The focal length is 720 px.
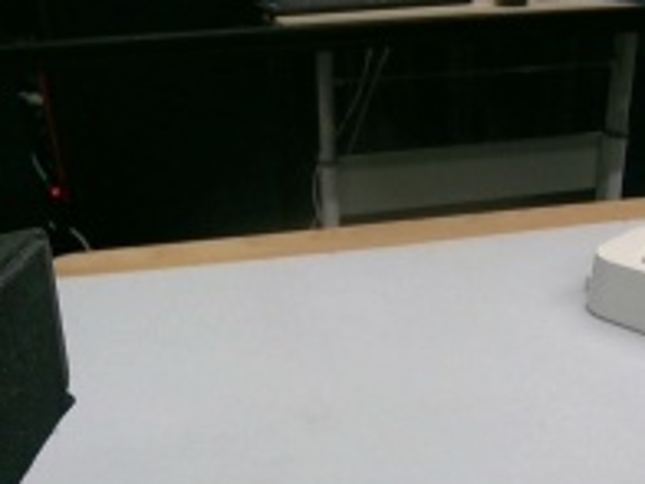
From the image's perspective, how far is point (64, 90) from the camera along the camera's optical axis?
6.697 ft

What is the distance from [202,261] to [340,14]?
43.19 inches

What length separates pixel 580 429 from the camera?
0.28 meters

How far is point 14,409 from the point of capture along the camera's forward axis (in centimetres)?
8.7

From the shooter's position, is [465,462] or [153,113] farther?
[153,113]

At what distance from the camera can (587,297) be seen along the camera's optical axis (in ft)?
1.20

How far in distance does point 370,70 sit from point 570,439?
1999 millimetres

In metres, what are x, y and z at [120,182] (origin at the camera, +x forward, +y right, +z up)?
(2.098, -0.586, 0.169)

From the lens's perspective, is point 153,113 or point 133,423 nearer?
point 133,423

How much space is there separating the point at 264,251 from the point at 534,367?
0.26 meters

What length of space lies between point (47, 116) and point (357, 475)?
1992 millimetres

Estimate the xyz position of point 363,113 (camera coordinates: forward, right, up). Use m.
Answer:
(2.237, 0.127, 0.393)

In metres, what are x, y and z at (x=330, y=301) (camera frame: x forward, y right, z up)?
(0.400, 0.005, -0.034)

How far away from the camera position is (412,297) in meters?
0.40

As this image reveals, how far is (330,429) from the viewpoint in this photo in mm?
285

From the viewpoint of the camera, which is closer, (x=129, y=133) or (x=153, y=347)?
(x=153, y=347)

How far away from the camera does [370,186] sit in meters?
2.00

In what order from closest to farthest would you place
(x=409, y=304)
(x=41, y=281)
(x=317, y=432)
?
(x=41, y=281) < (x=317, y=432) < (x=409, y=304)

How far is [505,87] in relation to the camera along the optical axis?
228.2 centimetres

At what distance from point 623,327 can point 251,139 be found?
1.66m

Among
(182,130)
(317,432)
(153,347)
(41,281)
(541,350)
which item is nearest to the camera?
(41,281)

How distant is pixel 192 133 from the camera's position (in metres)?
1.98

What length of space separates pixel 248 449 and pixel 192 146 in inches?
70.36
